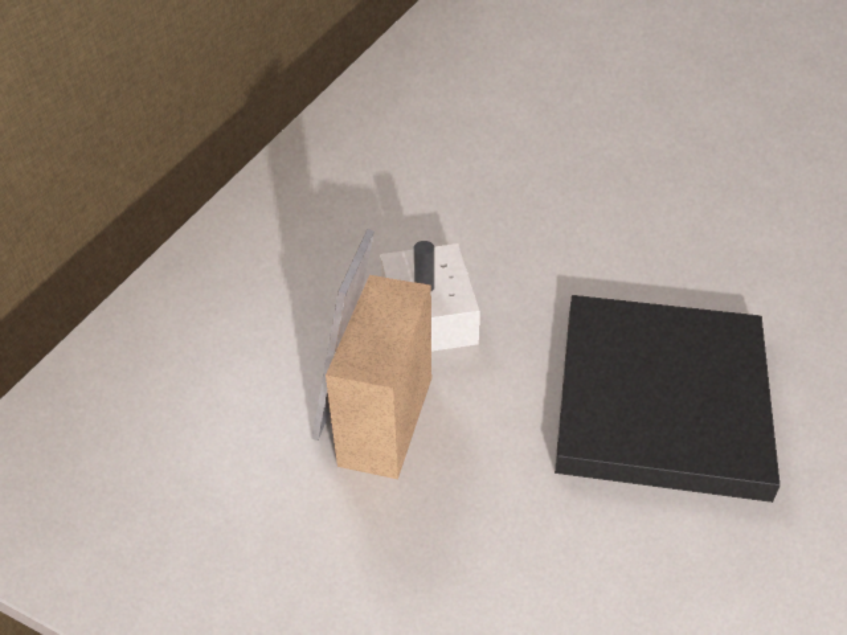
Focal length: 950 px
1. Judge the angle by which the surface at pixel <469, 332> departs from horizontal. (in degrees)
90°
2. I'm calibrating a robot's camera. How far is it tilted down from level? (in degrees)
46°
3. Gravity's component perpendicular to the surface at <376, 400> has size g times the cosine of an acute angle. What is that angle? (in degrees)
90°
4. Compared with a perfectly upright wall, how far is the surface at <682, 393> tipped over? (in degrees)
90°
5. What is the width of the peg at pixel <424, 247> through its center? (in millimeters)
21 mm
